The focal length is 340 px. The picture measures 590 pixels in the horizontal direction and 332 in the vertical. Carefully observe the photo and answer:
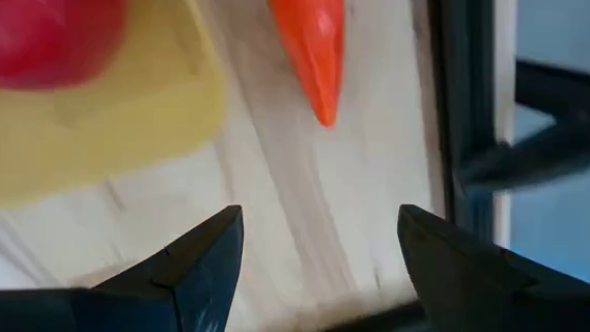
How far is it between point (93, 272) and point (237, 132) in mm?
119

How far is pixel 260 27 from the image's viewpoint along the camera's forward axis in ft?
0.494

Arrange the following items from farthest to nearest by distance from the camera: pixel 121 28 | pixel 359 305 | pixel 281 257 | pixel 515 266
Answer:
pixel 359 305 > pixel 281 257 > pixel 121 28 > pixel 515 266

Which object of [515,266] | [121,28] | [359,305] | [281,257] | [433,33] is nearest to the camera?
[515,266]

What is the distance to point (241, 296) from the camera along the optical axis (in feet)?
0.712

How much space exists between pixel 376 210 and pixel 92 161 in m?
0.158

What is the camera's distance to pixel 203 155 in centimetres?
17.1

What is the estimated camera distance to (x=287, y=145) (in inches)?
6.99

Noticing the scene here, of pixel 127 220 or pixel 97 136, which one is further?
pixel 127 220

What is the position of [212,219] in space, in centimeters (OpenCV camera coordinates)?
(-2.3, 1.5, 9.4)

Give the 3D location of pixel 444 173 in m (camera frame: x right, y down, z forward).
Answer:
(0.088, 0.005, 0.201)

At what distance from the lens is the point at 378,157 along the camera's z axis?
190mm

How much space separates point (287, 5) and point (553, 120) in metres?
0.153

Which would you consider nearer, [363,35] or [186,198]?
[363,35]

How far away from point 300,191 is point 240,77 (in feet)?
0.233

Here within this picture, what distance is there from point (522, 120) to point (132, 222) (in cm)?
22.5

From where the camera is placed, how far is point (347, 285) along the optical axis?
229 mm

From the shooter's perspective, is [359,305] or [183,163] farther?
[359,305]

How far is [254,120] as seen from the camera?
0.169 m

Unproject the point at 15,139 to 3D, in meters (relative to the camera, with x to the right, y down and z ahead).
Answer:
(-0.131, -0.012, 0.152)

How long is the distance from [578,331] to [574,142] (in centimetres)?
15.0

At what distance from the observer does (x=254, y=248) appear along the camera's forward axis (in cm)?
20.2

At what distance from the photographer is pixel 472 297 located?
71 mm
